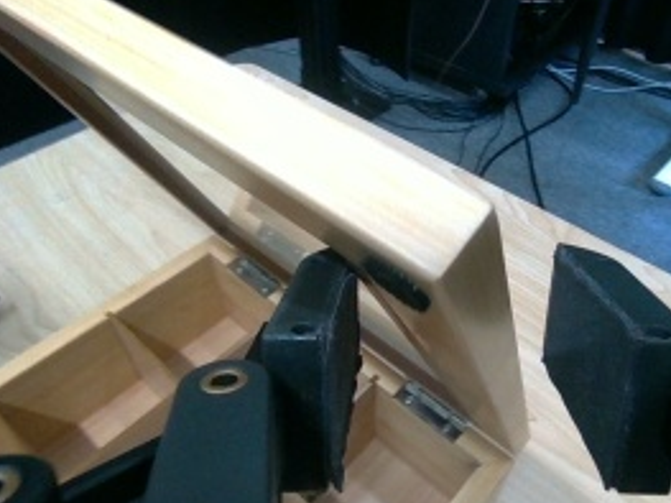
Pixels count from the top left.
Could you estimate how far the point at (529, 292) is from the camera?
Around 41.8 centimeters.

Now determine: the point at (442, 108) or the point at (503, 1), which is farther from the camera?
The point at (442, 108) is deeper.

what depth is the point at (65, 476) at
About 32.5 centimeters.

